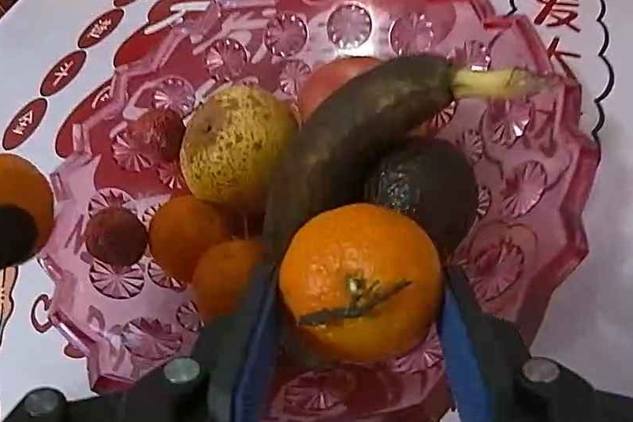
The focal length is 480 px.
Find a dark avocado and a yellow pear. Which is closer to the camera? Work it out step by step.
Dark avocado: at (424, 182), depth ≈ 19.1 cm
Yellow pear: at (235, 147), depth ≈ 23.4 cm
Depths: 19.1 < 23.4
Closer to the camera: dark avocado
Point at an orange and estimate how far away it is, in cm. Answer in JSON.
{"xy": [6, 190], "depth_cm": 12.9}
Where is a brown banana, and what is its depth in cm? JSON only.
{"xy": [357, 131], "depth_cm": 18.8}
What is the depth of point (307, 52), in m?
0.309
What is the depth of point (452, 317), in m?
0.104
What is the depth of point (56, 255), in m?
0.202
